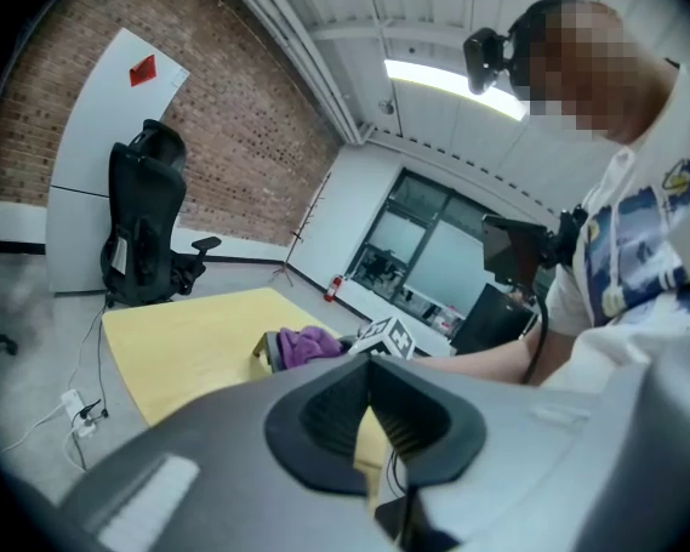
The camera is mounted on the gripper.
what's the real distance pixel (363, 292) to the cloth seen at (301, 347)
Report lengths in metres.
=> 2.472 m
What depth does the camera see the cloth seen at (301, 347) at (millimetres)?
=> 334 mm
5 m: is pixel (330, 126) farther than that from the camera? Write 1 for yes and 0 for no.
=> 0
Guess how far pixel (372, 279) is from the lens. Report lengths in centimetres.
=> 291.5 cm
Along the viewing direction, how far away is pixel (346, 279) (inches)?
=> 112.7 in
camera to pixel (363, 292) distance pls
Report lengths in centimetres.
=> 277.7 cm
